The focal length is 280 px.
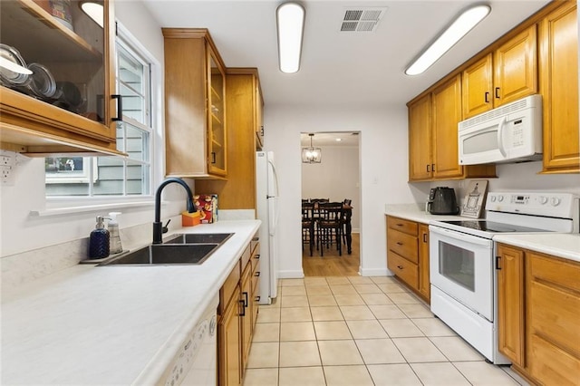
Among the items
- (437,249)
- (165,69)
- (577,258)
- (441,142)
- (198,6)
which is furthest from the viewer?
(441,142)

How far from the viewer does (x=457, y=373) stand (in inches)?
72.3

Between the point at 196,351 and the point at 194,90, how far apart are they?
75.4 inches

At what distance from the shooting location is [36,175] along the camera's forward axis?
1.05 meters

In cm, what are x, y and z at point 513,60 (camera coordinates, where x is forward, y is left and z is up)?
(215, -170, 101)

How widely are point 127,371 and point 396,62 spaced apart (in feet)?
9.65

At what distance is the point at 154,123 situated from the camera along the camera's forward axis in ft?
6.95

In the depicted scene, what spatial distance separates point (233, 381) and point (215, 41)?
2.32 m

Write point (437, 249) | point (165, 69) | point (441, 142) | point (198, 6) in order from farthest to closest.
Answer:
point (441, 142) → point (437, 249) → point (165, 69) → point (198, 6)

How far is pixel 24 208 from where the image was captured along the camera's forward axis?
100 cm

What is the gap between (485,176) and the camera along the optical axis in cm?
274

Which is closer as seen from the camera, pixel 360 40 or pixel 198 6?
pixel 198 6

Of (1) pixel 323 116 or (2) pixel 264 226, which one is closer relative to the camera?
(2) pixel 264 226

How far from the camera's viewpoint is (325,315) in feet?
8.87

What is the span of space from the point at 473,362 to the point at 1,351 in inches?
96.9

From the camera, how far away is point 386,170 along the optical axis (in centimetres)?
398

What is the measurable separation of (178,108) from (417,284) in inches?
114

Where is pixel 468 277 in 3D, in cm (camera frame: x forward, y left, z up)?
(219, -138, -66)

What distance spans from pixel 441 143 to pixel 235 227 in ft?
8.01

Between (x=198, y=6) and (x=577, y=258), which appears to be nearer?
(x=577, y=258)

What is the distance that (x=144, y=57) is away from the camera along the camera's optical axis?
198cm

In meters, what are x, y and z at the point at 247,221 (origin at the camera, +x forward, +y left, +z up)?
(2.75, 0.41, -0.28)

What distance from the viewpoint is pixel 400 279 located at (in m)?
3.69
